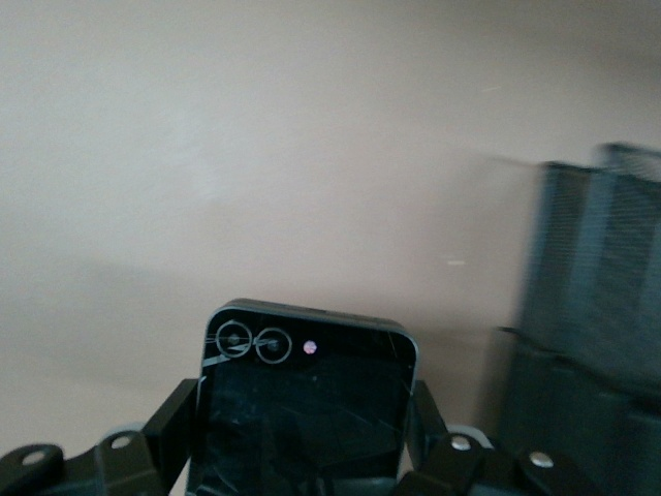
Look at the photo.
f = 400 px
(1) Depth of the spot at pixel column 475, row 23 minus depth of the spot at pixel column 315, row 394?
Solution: 16.9 cm
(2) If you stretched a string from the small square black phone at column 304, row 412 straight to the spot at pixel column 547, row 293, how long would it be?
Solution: 21.2 cm
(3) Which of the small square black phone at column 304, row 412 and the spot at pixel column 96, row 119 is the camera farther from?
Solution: The spot at pixel column 96, row 119
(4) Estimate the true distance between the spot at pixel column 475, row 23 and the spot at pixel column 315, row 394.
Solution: 30.3 cm
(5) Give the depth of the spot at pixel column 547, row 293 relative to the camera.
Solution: 27.5 cm
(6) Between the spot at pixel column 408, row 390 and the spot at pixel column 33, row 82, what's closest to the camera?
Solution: The spot at pixel column 408, row 390
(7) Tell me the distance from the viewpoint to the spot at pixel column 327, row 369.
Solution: 13.6 cm
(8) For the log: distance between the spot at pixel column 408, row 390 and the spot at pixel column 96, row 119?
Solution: 29.2 cm
